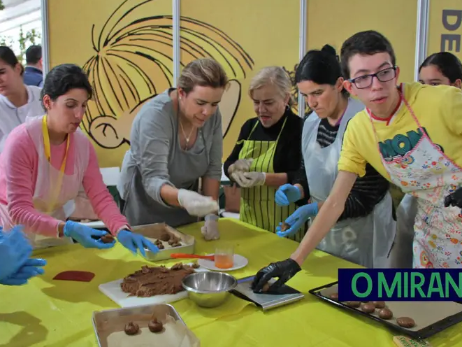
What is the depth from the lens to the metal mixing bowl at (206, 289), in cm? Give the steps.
Edges: (182, 283), (237, 283)
Physical size parallel to the image plane: about 18.6 cm
Apparent size = 237 - 182 = 55 px
Focal length: about 450 px
Distance = focal length * physical size / apparent size = 450 * 18.6 / 55 = 152.2 cm
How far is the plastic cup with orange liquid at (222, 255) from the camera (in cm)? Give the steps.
Edges: (223, 243), (223, 269)
Physical size parallel to the image plane: about 10.3 cm
Apparent size = 269 - 243 = 26 px
Distance = focal length * physical size / apparent size = 450 * 10.3 / 26 = 178.3 cm
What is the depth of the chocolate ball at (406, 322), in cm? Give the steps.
Edges: (396, 322), (415, 322)
Physical size parallel to the image plane: about 5.2 cm
Apparent size = 415 - 396 = 19 px
Distance = focal length * physical size / apparent size = 450 * 5.2 / 19 = 123.2 cm
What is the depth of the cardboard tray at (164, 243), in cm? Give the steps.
Edges: (131, 227), (194, 252)
Physical size parallel to the image plane: about 30.7 cm
Apparent size = sqrt((194 - 131)^2 + (252 - 227)^2) = 68 px
Distance = focal length * physical size / apparent size = 450 * 30.7 / 68 = 203.2 cm
